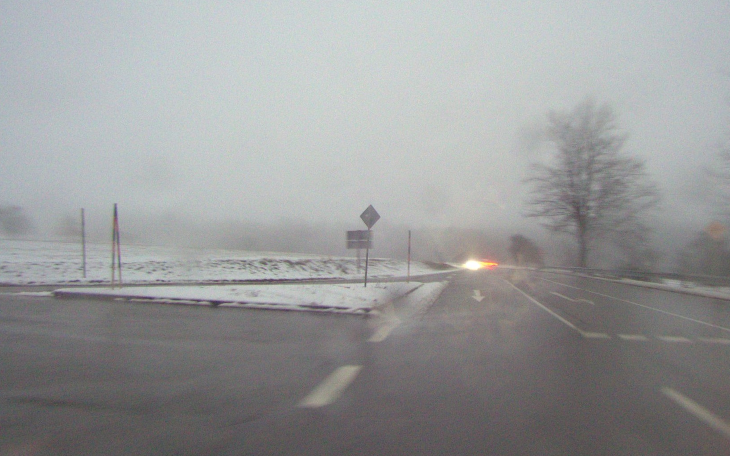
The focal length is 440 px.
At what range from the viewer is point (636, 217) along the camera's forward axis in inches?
1484

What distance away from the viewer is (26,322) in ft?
27.4

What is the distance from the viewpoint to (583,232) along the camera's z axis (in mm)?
40363

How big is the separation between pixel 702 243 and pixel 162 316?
19.6m

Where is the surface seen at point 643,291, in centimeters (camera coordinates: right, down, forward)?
(1516, 332, 2295)

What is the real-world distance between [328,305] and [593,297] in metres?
9.05

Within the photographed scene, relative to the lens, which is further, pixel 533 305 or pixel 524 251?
pixel 524 251

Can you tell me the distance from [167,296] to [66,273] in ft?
39.7

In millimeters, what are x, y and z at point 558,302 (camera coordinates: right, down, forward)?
(5623, 2097, 12422)

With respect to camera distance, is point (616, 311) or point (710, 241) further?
point (710, 241)

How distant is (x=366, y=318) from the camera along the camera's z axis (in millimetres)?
10105

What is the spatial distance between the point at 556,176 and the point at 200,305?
109ft

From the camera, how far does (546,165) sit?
127ft

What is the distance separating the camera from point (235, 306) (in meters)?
10.9

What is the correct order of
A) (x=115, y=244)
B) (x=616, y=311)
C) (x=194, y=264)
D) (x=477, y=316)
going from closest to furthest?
(x=477, y=316), (x=616, y=311), (x=115, y=244), (x=194, y=264)

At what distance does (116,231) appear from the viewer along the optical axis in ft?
40.8

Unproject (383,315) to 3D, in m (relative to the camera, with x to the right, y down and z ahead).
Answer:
(0.41, 1.84, 9.54)

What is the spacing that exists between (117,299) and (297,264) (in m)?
17.8

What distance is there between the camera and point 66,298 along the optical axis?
11.8 metres

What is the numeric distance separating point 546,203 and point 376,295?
33129 millimetres

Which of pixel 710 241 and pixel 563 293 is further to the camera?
pixel 710 241

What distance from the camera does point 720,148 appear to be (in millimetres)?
20576

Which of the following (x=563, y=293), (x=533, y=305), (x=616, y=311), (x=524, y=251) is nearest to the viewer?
(x=616, y=311)
